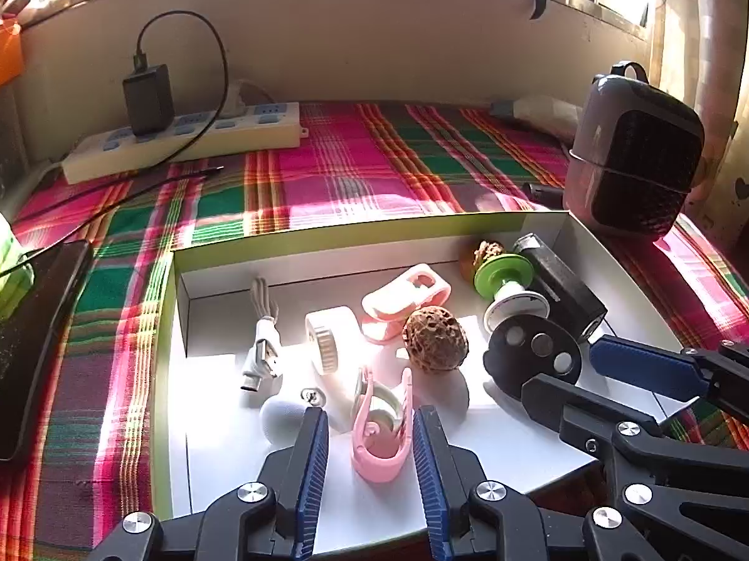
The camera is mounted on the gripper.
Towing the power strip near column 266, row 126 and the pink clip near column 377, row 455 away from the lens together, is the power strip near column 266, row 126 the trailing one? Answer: No.
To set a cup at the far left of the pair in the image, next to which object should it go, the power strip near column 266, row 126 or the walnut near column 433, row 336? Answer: The power strip.
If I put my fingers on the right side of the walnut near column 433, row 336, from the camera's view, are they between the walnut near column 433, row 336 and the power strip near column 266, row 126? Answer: No.
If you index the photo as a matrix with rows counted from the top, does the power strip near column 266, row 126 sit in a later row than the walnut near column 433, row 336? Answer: No.
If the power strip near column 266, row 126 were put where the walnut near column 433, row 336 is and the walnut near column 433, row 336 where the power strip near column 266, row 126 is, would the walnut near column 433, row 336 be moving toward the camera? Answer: No.
